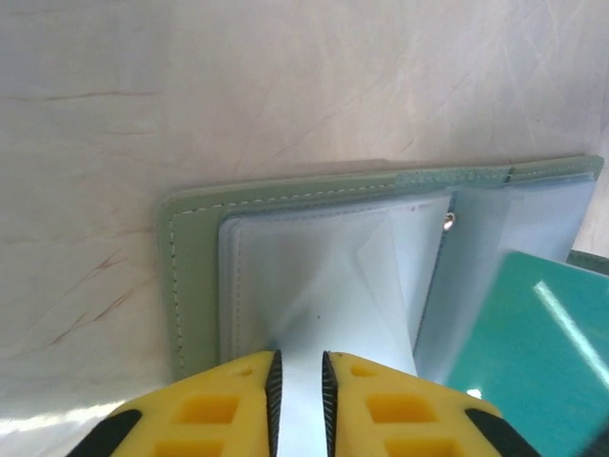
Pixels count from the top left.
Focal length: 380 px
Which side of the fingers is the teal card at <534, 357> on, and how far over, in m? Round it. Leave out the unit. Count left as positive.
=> -0.06
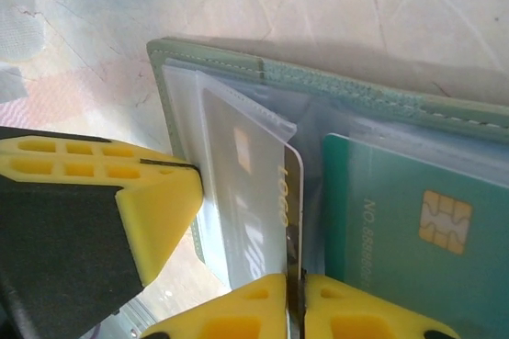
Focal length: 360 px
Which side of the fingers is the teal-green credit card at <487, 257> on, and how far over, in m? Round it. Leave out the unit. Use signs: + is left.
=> -0.04
